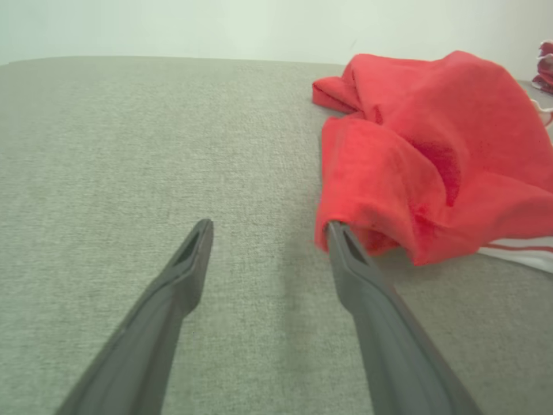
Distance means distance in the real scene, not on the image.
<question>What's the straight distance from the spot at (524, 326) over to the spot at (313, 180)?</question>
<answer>The distance is about 0.151 m.</answer>
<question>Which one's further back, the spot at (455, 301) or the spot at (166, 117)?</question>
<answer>The spot at (166, 117) is more distant.</answer>
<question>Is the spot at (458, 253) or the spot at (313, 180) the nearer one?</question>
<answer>The nearer one is the spot at (458, 253).</answer>
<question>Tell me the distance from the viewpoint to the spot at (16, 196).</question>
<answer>Somewhere near 0.167 m.</answer>
